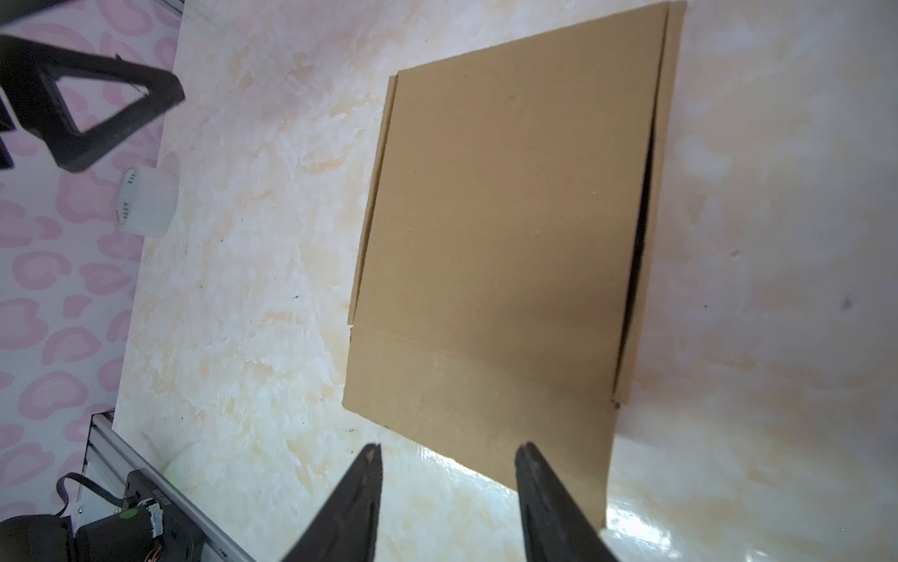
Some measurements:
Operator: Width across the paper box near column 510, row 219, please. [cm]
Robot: about 15.3 centimeters
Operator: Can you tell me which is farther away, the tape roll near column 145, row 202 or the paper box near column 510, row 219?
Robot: the tape roll
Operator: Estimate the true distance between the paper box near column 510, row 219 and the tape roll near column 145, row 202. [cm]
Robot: about 55.1 centimeters
